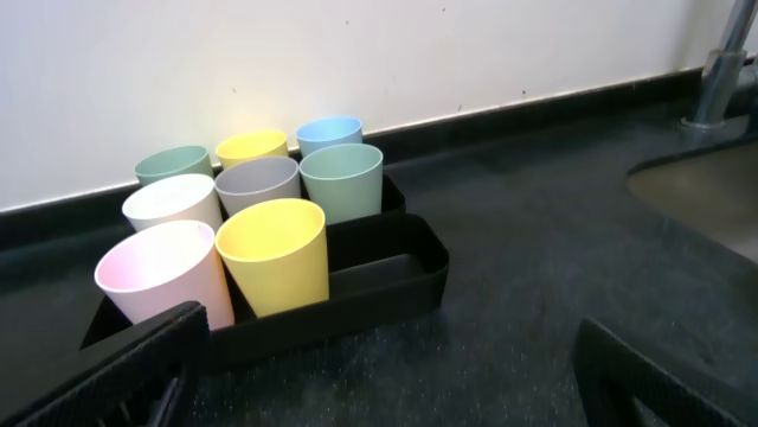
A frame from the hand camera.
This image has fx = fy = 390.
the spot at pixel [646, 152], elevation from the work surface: 0.0 centimeters
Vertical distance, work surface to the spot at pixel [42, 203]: 4.5 centimeters
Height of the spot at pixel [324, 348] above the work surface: 0.0 centimeters
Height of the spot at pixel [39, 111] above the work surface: 14.4 centimeters
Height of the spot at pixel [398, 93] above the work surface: 9.3 centimeters
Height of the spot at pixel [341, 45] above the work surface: 15.8 centimeters
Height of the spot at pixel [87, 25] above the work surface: 21.4 centimeters
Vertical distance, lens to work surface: 23.0 centimeters
